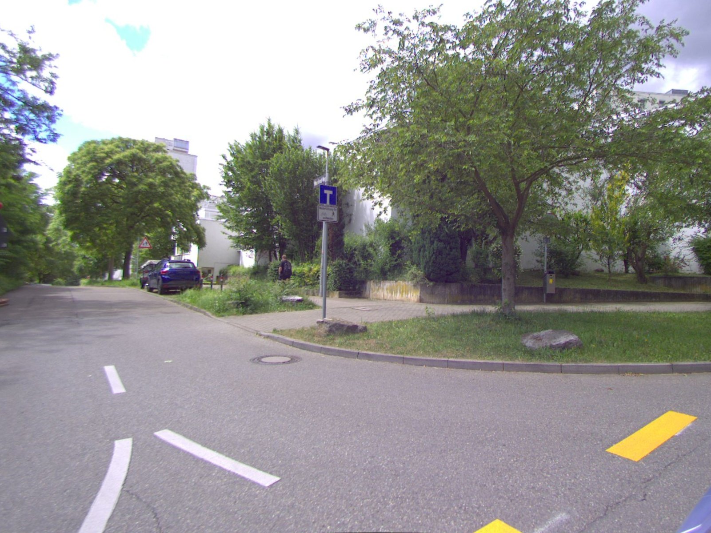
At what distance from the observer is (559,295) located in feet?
53.5

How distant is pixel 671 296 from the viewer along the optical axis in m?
16.6

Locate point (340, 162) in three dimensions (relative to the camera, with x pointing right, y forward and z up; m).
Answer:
(-0.27, 8.26, 1.86)

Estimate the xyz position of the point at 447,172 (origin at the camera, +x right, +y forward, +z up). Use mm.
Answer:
(2234, 10523, 2178)

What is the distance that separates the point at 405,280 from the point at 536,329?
8768 millimetres

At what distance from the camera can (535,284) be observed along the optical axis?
16748 mm

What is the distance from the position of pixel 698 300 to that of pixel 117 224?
116 feet

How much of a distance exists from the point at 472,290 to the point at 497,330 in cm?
771

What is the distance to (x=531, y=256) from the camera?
23343mm

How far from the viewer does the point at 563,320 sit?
10.3 m

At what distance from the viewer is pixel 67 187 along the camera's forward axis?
31.8 metres

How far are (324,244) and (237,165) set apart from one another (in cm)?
1352

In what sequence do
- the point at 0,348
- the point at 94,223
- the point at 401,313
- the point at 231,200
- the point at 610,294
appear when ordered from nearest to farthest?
the point at 0,348, the point at 401,313, the point at 610,294, the point at 231,200, the point at 94,223

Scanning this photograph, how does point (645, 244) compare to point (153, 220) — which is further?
point (153, 220)

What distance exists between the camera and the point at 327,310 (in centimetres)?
1340

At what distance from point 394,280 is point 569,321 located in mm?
8222

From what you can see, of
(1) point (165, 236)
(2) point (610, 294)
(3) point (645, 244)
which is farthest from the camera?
(1) point (165, 236)

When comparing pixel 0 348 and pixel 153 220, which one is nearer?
pixel 0 348

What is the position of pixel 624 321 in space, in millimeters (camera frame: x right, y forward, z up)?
(6340, 10090, -1252)

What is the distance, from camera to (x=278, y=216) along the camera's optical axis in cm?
2852

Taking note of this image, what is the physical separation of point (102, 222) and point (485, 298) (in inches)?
1138

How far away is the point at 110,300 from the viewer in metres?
16.6

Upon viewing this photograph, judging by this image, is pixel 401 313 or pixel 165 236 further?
pixel 165 236
